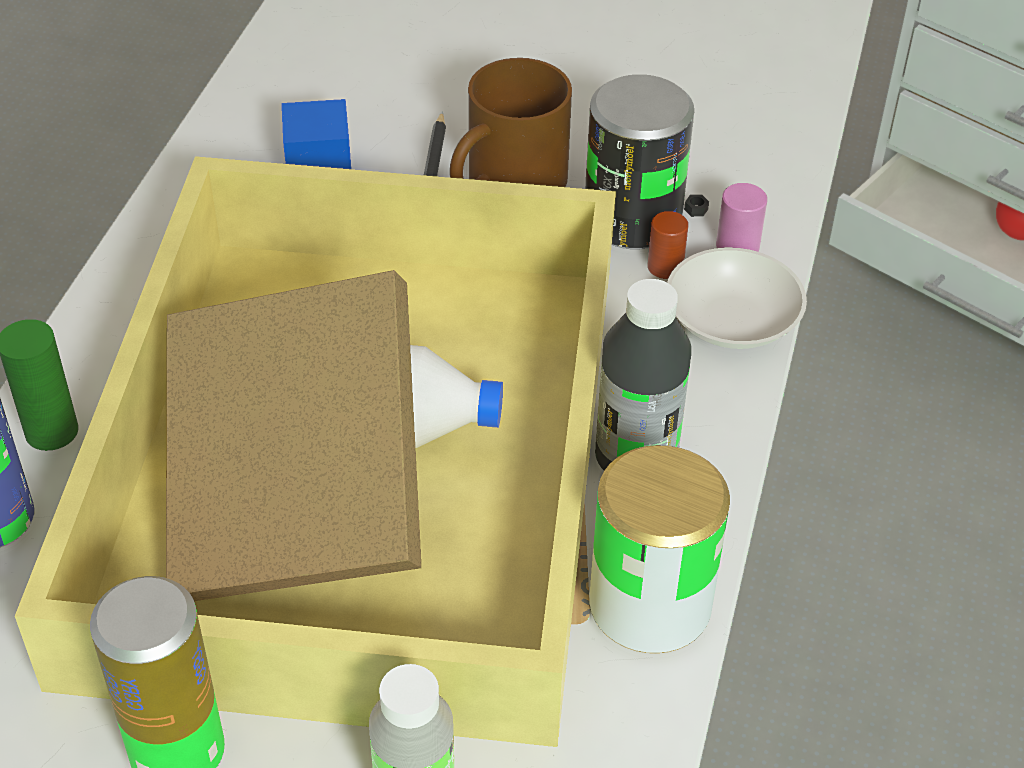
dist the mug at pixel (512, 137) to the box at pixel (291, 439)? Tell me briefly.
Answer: Roughly 33.4cm in a straight line.
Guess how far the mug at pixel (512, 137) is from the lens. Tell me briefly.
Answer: Estimated at 119.9cm.
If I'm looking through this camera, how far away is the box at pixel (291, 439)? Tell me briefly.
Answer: Roughly 97.7cm.
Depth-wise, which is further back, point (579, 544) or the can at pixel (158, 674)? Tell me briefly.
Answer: I think point (579, 544).
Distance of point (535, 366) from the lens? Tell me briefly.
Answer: It's roughly 113.1cm from the lens.
